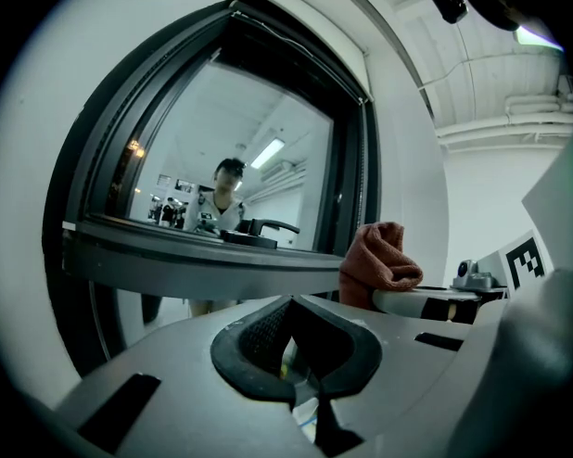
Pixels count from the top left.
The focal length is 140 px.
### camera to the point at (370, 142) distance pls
468 mm

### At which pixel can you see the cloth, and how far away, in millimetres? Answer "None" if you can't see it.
(377, 264), 111 mm

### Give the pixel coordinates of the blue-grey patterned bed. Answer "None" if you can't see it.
None

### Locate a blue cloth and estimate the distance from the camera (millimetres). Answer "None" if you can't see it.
None

